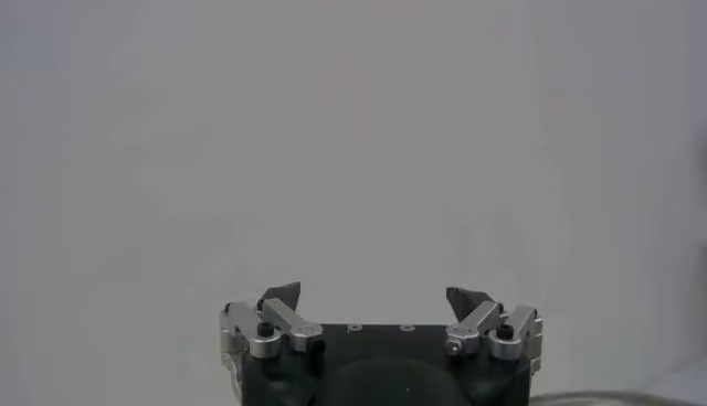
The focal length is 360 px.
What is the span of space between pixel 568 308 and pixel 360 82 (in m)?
0.526

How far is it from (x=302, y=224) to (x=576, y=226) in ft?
1.583

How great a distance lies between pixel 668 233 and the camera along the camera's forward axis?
0.696 m

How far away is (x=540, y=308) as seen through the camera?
61.8cm

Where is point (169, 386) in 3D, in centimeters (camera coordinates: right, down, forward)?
(-24.3, 23.8, 47.1)

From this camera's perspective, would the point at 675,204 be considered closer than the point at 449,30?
No

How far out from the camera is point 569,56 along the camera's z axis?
25.08 inches

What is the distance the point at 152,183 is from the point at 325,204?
236mm

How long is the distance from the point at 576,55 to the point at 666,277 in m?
0.458

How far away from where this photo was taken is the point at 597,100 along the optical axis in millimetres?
649

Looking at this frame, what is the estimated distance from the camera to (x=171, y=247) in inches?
19.15

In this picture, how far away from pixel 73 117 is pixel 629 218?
0.914 meters

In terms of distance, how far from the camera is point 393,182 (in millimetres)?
564

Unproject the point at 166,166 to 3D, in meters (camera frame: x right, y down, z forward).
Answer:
(-0.258, -0.052, 0.493)

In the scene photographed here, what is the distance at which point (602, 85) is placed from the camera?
0.653m

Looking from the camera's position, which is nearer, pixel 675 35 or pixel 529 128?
pixel 529 128

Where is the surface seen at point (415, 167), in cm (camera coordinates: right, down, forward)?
(9.5, -5.9, 57.2)

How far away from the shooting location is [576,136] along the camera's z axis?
638 mm

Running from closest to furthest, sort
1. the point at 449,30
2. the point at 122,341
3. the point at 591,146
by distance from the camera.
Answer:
the point at 122,341 < the point at 449,30 < the point at 591,146

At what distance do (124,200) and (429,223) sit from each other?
435 mm

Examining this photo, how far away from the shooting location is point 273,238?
518mm

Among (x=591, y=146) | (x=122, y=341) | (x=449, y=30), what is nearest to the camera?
(x=122, y=341)

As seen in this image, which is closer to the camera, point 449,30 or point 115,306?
point 115,306
